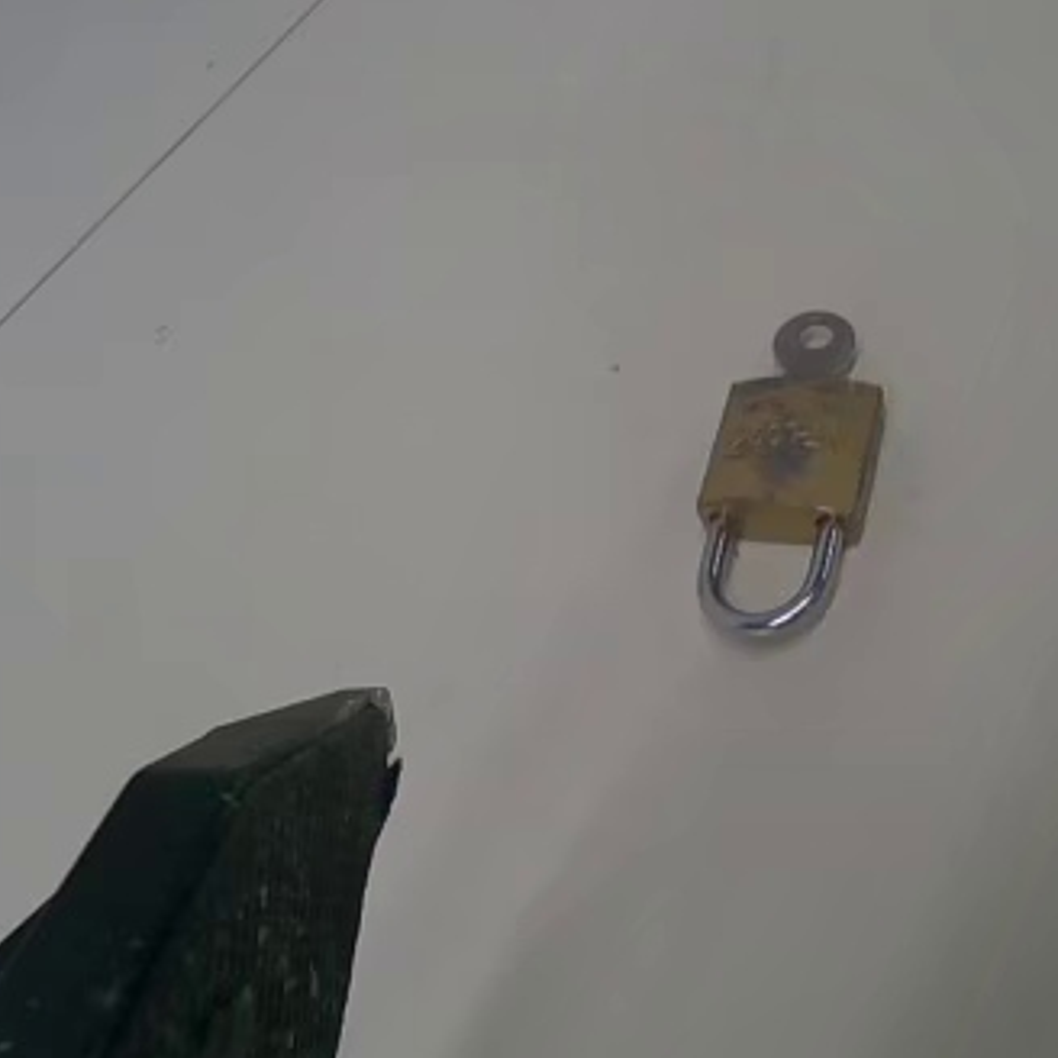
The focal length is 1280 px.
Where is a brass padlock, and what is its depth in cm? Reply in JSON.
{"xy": [798, 446], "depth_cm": 17.6}
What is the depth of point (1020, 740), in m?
0.154
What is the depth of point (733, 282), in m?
0.211
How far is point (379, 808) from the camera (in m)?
0.103
